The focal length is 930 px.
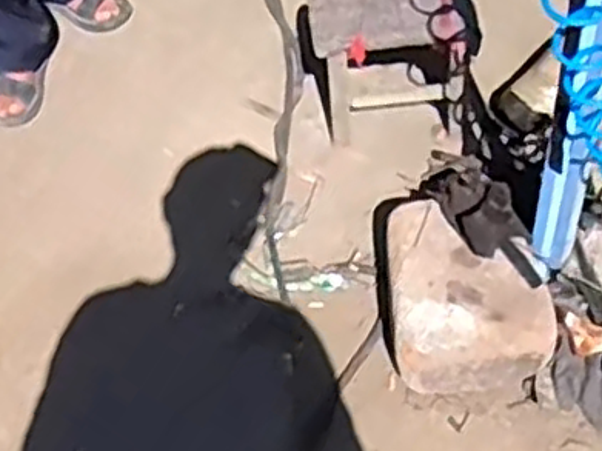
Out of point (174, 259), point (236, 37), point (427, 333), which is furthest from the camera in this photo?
point (236, 37)

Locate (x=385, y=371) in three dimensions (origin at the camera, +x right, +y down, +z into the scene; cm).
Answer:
(12.7, 22.0, 139.4)

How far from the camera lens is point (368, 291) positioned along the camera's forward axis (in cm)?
148.5

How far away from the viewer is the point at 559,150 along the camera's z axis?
3.960 ft

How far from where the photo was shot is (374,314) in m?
1.455

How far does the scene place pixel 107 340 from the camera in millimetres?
1493

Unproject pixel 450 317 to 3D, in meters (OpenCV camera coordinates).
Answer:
(0.210, 0.130, 1.297)

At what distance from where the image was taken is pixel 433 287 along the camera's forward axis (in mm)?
1329

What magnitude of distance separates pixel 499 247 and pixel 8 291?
0.809m

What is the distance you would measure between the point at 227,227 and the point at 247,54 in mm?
379

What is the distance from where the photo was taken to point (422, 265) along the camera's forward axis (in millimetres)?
1353

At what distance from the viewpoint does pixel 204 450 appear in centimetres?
136.2

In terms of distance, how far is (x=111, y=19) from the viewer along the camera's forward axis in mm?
1874

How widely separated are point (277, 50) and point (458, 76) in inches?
15.26

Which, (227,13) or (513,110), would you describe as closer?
(513,110)

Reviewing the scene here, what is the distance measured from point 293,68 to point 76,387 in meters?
0.704

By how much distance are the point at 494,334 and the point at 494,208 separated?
19.3 cm

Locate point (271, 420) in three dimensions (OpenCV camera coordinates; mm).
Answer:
(-43, 290, 1382)

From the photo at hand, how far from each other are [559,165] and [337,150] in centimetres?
51.4

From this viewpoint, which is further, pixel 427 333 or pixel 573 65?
pixel 427 333

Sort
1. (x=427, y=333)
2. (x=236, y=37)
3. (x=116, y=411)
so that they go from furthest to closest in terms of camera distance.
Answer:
(x=236, y=37) → (x=116, y=411) → (x=427, y=333)

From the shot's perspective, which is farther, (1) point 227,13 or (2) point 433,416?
(1) point 227,13

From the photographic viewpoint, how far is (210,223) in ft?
5.238
